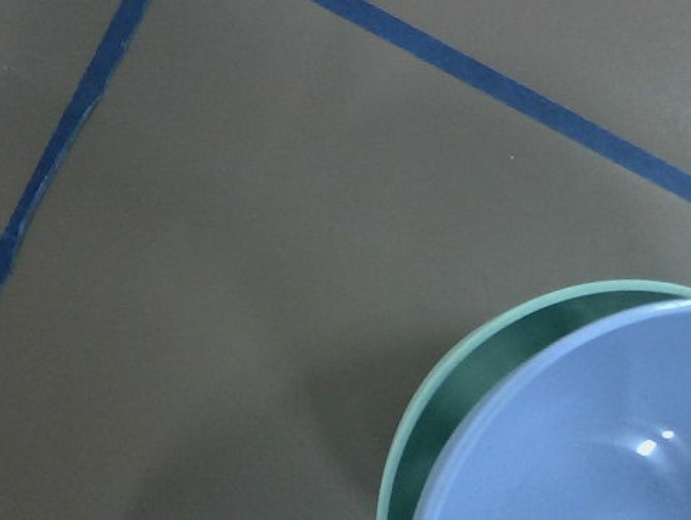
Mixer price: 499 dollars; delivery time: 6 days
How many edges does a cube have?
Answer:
A cube has 12 edges.
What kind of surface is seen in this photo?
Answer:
It is a plain grey-brown surface with blue strips across it.
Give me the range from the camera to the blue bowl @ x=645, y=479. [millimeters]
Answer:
about 206 mm
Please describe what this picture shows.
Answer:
A shiny blue bowl sits inside a green one at the lower right of a grey-brown surface marked with two blue strips.
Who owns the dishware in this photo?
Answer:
Can't tell from the photo.
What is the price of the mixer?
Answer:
The mixer's price is 499 dollars.
